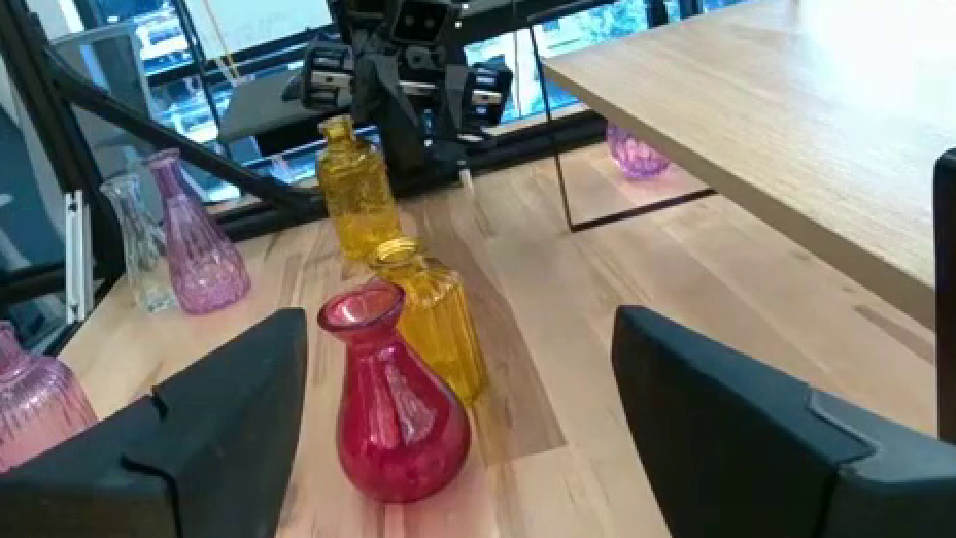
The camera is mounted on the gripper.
Along the gripper's pointing axis, does a displacement of 32 cm leave the fingertips short of the plane level with the red vase at column 404, row 431?
[1] Yes
[2] No
2
In this image, would the red vase at column 404, row 431 be right or left of the pink vase at column 25, row 407?
[1] right
[2] left
1
Should the gripper move down or up in the image if it needs to close in on the pink vase at column 25, row 407?
[1] down
[2] up
1
